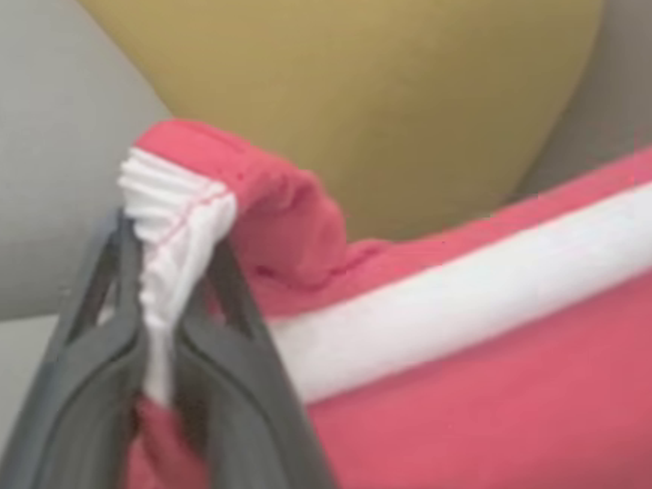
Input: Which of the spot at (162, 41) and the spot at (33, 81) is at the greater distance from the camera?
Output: The more distant is the spot at (162, 41).
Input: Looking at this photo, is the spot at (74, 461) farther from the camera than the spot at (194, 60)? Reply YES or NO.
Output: NO
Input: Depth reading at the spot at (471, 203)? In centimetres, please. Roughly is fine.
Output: Approximately 89 centimeters.
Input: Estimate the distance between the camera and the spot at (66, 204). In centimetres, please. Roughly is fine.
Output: 65 centimeters, roughly.
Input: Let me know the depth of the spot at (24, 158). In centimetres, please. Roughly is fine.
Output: The depth is 66 centimeters.
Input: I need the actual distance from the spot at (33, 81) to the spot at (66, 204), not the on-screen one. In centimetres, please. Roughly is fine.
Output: approx 20 centimeters
